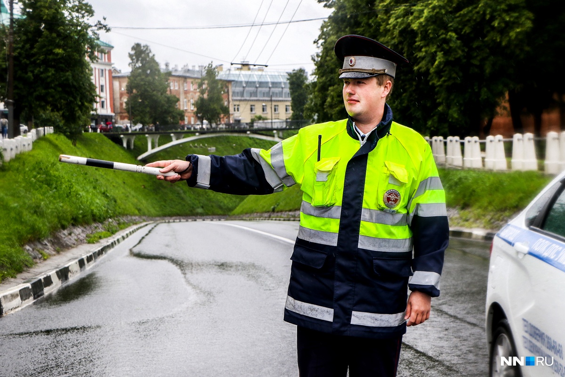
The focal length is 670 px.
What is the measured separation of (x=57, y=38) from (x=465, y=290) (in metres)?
41.4

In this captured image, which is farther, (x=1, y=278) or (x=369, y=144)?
(x=1, y=278)

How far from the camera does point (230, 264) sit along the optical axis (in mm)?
11695

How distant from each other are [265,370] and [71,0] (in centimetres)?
4510

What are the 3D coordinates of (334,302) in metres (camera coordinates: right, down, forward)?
(0.22, 0.49, 2.86)

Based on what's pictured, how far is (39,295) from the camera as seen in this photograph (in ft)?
29.0

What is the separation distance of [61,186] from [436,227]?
706 inches

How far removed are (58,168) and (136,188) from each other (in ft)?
128

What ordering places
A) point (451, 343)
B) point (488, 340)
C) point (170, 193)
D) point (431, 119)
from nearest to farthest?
point (488, 340) → point (451, 343) → point (431, 119) → point (170, 193)

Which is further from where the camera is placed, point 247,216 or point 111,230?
point 247,216

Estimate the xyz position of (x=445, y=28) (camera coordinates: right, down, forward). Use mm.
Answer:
(6734, -6578, 27625)

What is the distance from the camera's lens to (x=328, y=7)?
1483 inches

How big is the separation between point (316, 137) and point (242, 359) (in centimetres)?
282

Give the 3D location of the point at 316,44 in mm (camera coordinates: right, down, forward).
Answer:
(2056, -8692, 40312)

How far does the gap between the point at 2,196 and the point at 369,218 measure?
457 inches

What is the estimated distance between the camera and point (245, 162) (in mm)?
3229

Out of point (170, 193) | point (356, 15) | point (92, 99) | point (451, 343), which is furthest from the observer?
point (170, 193)

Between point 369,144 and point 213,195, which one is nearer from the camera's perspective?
point 369,144

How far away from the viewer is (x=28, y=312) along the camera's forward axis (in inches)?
299

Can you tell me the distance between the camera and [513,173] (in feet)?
62.1

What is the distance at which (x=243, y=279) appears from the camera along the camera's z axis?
9711mm

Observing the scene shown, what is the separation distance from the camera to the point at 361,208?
288cm

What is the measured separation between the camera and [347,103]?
305cm
